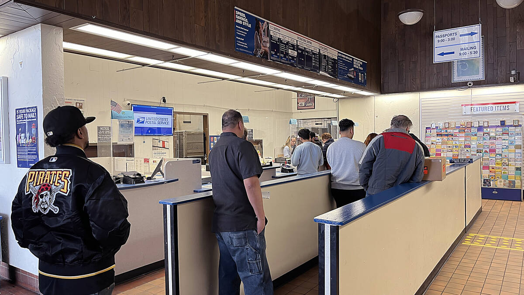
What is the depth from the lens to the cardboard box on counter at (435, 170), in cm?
374.4
